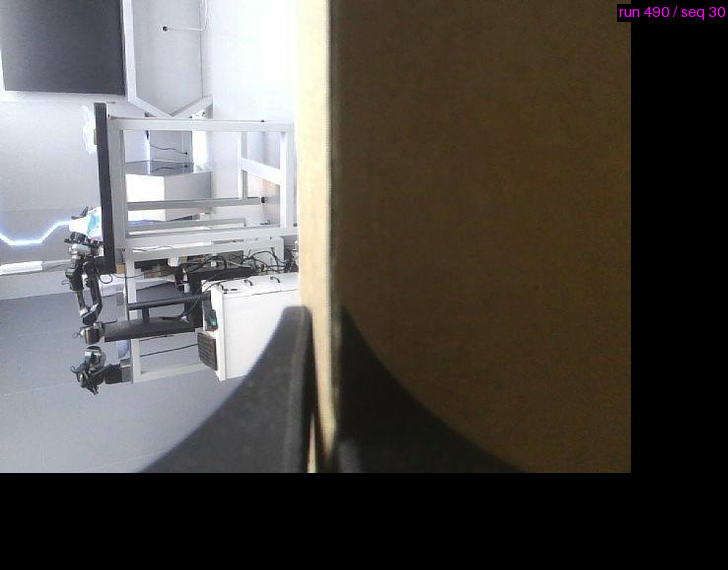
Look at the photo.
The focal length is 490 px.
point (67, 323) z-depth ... 4.97 m
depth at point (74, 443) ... 3.35 m
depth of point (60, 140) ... 5.29 m
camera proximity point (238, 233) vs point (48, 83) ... point (238, 233)
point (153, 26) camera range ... 5.46 m
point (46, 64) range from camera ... 5.15 m
